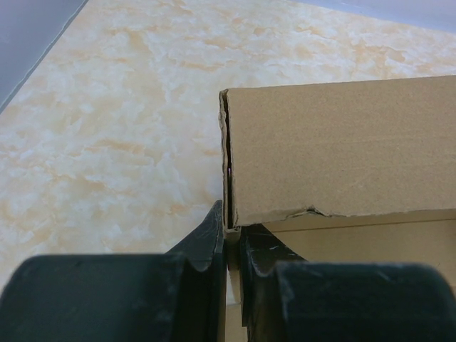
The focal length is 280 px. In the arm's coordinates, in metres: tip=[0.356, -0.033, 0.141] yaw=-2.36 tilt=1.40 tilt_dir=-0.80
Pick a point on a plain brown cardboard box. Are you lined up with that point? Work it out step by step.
Plain brown cardboard box: pixel (350, 162)
Spot straight below the gripper: (233, 207)
Error right in the picture ≈ 0.035 m
Error up in the picture ≈ -0.008 m, ignoring height (the point only appears above the landing spot because of the viewpoint)
Picture right, in the arm's axes = (cos(yaw), sin(yaw)) = (cos(-2.36), sin(-2.36)) = (-0.710, -0.704)
Picture up, in the arm's axes = (-sin(yaw), cos(yaw)) = (0.704, -0.710)
Move = error right · picture right + error up · picture up = 0.035 · (-0.710, -0.704) + (-0.008) · (0.704, -0.710) = (-0.030, -0.019) m
New position = tip + move = (0.356, -0.033) + (-0.030, -0.019) = (0.326, -0.052) m
Distance to move = √((-0.030)² + (-0.019)²) = 0.036 m
Lined up (within 0.02 m)? 0.036 ≥ 0.02, so no
